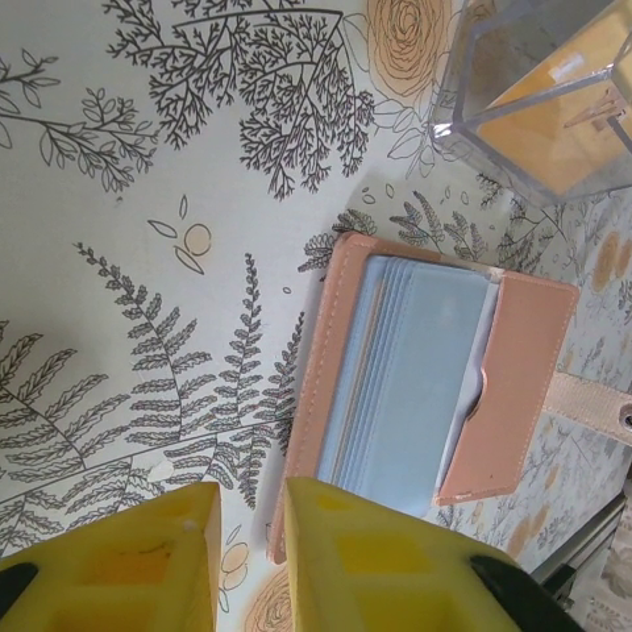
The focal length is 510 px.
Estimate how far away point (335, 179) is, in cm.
14.1
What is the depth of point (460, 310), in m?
0.176
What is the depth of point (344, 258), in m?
0.143
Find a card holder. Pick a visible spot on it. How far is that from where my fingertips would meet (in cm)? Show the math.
Where the fingertips would meet: at (253, 504), depth ~ 9.4 cm
Card holder: at (533, 310), depth ~ 21.9 cm
Ahead = object depth - fingertip depth = 21.9 - 9.4 = 12.5 cm
Right of the fingertips ~ 12.3 cm
Down from the fingertips ~ -3.7 cm
Total distance = sqrt(ahead**2 + right**2 + down**2) = sqrt(12.5**2 + 12.3**2 + (-3.7)**2) = 17.9 cm
